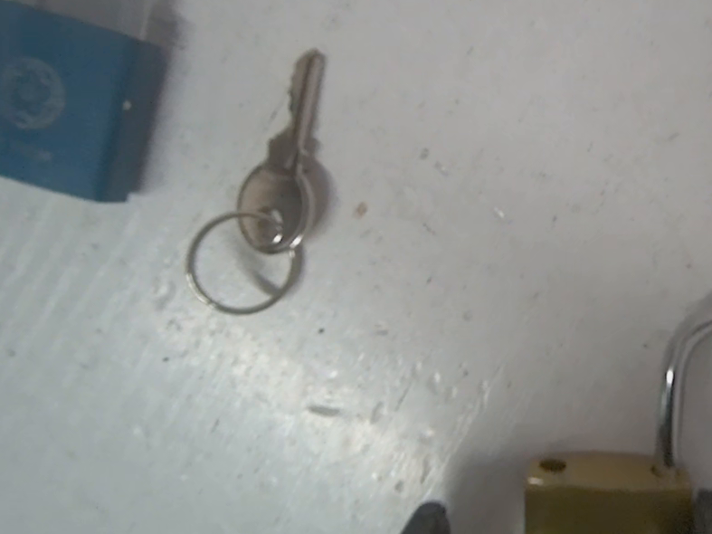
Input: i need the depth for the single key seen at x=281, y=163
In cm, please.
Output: Roughly 10.3 cm.
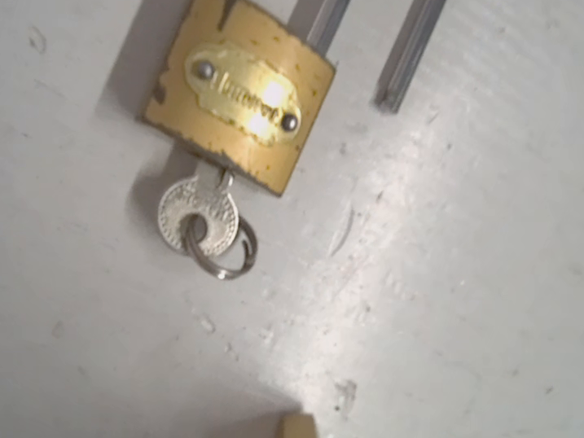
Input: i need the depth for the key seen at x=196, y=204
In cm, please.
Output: Roughly 10.4 cm.
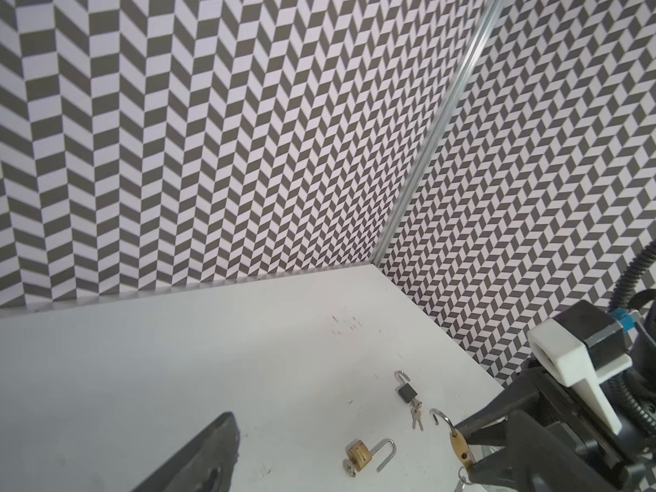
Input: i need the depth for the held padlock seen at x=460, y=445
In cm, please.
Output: Roughly 19.3 cm.
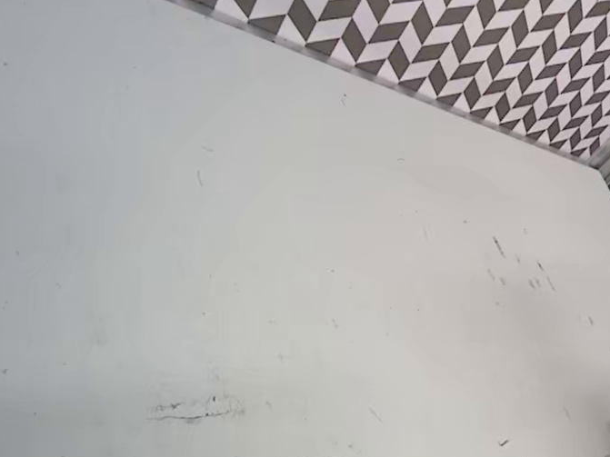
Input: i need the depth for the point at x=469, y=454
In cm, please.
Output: Roughly 35.9 cm.
